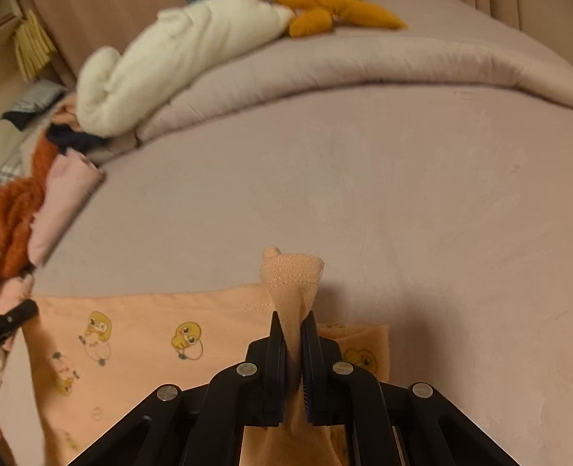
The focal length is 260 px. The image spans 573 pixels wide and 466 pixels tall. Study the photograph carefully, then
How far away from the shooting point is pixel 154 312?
197 mm

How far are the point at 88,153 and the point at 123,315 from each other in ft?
1.679

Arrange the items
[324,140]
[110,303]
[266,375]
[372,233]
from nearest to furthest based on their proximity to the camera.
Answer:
[266,375] < [372,233] < [110,303] < [324,140]

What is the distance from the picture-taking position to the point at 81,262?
0.998 ft

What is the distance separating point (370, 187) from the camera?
21.4cm

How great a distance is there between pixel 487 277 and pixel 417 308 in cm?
5.8

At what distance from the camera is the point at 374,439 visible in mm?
40

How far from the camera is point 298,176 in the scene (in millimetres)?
251

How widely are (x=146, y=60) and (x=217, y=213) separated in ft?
1.266

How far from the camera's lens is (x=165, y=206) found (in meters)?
0.300

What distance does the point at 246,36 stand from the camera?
424 millimetres

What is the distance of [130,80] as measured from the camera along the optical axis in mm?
371

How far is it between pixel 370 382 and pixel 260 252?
15.4 cm

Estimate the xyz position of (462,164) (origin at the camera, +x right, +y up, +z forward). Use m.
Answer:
(0.164, 0.068, 0.199)

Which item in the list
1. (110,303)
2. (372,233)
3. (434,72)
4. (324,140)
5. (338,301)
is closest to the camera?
(338,301)

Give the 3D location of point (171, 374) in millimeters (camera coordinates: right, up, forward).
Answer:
(-87, -102, 158)

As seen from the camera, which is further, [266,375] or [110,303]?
[110,303]

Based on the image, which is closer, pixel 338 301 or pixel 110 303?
pixel 338 301

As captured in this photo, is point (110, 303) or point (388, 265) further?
point (110, 303)

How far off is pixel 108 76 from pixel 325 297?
58.4 cm

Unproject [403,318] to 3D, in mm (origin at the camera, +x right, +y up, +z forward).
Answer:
(71, -51, 141)

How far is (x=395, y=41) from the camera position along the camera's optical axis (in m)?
0.300

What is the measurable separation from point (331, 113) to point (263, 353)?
12.15 inches
